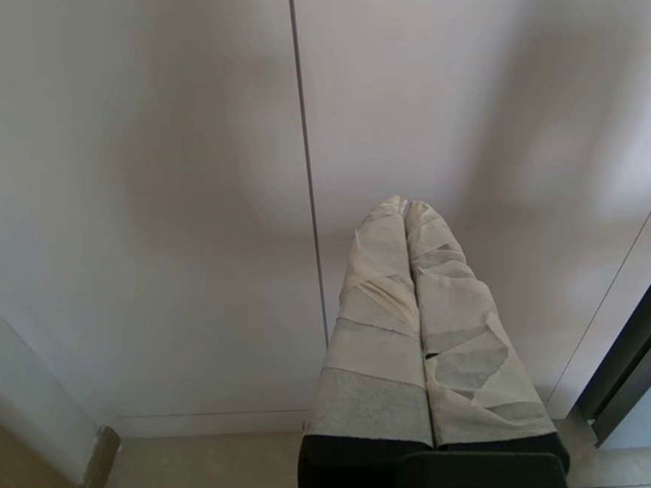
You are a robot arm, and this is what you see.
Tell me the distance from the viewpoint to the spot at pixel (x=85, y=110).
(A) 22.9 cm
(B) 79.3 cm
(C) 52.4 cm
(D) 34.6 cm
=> (C) 52.4 cm
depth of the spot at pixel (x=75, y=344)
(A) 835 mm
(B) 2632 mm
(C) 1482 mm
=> (A) 835 mm
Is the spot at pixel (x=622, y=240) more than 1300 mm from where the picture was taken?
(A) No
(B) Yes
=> (A) No
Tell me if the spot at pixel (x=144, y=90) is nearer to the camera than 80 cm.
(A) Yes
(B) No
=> (A) Yes
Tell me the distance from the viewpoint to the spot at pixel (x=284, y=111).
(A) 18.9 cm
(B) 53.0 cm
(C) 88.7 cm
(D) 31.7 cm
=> (B) 53.0 cm
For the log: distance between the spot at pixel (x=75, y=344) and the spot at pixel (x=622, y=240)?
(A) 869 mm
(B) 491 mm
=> (A) 869 mm
